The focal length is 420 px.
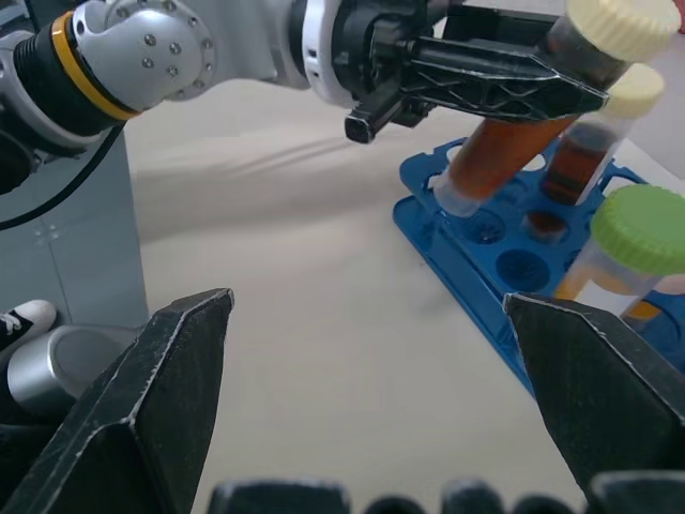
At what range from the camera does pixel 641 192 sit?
14.5cm

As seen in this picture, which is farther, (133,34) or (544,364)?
(133,34)

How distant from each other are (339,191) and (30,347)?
0.858 ft

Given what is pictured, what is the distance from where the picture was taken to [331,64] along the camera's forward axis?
186 millimetres

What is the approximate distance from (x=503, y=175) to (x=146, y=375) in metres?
0.189

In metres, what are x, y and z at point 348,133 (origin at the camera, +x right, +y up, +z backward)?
(0.004, 0.048, -0.164)

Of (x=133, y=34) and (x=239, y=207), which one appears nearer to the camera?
(x=133, y=34)

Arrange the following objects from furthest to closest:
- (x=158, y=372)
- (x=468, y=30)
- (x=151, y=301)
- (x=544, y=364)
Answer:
(x=151, y=301), (x=468, y=30), (x=544, y=364), (x=158, y=372)

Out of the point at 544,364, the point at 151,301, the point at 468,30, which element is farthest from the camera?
the point at 151,301

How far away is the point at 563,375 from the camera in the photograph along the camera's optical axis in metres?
0.079

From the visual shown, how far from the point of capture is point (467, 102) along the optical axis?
164 millimetres

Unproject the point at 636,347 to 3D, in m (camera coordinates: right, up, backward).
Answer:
(0.048, -0.015, -0.067)

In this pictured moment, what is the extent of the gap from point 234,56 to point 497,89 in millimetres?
127

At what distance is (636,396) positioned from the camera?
0.203ft

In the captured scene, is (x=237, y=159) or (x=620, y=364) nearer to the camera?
(x=620, y=364)

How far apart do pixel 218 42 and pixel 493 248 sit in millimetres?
175

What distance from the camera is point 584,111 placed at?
15.1 cm

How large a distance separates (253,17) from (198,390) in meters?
0.180

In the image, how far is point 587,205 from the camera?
0.803ft

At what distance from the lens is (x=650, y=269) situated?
0.459 ft

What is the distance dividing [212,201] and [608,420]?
28.2 centimetres

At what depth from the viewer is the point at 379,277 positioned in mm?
269

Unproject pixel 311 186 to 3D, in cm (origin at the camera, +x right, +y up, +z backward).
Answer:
(-1.9, 5.1, -31.4)
